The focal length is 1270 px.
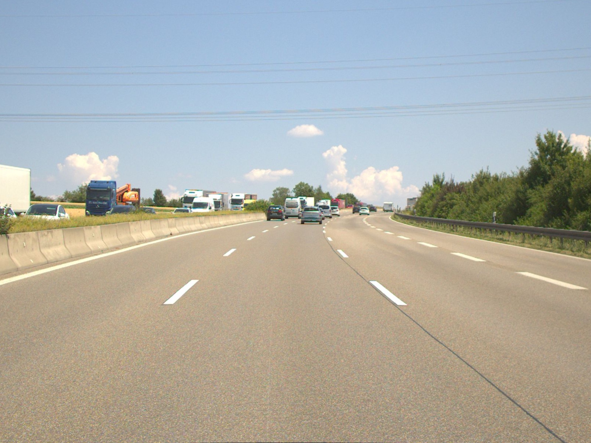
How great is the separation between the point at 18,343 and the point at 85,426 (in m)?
5.39

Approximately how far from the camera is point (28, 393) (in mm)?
10262

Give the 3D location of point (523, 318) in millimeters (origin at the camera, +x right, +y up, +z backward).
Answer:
(3241, -1372, -18047)

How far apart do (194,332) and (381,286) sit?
971cm

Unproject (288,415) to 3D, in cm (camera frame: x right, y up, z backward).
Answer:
(-5, -143, -935)

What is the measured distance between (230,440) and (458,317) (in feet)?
33.0

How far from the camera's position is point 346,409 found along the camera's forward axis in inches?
381

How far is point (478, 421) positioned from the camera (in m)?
9.30

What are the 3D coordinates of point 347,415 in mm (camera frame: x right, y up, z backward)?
(388, -1430, -9408)

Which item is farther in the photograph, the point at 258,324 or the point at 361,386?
the point at 258,324

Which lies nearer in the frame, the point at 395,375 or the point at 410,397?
the point at 410,397

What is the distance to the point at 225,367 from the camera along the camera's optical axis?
12124mm

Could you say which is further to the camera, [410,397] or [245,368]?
[245,368]

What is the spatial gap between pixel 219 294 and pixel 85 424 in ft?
42.1

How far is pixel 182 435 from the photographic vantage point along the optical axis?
857cm

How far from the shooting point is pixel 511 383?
37.1ft

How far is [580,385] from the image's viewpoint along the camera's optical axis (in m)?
11.4

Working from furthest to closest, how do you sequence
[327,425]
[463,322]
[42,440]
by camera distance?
[463,322] > [327,425] > [42,440]

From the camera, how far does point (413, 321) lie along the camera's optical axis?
57.0 ft

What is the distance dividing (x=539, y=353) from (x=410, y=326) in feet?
9.13

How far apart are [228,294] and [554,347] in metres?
8.42

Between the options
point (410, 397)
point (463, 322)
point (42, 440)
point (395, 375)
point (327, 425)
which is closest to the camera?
point (42, 440)

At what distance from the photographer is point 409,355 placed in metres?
13.3
